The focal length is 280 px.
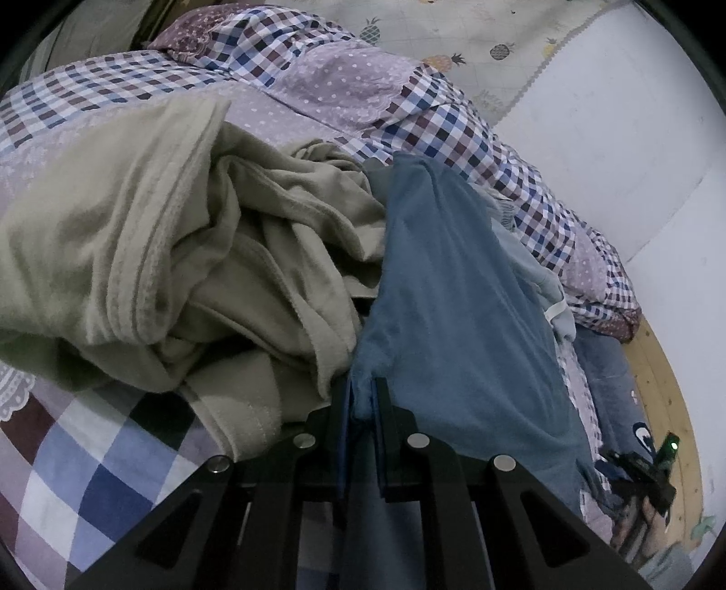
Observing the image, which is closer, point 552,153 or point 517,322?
point 517,322

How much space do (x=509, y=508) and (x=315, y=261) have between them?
12.3cm

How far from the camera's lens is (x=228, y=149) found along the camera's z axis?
0.101m

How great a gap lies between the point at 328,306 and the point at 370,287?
0.173 feet

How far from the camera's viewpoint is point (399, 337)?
5.82 inches

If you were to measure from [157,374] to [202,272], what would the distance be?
41 mm

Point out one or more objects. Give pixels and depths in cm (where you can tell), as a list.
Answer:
- checked purple bedspread (91, 463)
- soft blue fabric garment (454, 318): 18.6 cm
- crumpled beige garment (182, 254): 8.3 cm

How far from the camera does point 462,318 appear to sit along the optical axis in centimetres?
19.3

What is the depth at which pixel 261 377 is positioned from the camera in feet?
0.333

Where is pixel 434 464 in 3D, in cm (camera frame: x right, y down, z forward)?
(2.0, 4.0, 6.5)

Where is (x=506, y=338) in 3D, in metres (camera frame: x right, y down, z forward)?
(0.126, 0.020, 0.214)

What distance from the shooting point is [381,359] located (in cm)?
13.4

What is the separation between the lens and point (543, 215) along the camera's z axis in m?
0.585

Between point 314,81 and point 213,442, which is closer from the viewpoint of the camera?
point 213,442

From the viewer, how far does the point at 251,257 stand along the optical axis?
11.7 centimetres

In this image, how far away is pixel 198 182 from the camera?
7.6 centimetres

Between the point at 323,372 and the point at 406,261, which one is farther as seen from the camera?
the point at 406,261

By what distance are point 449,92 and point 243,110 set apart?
0.503 meters
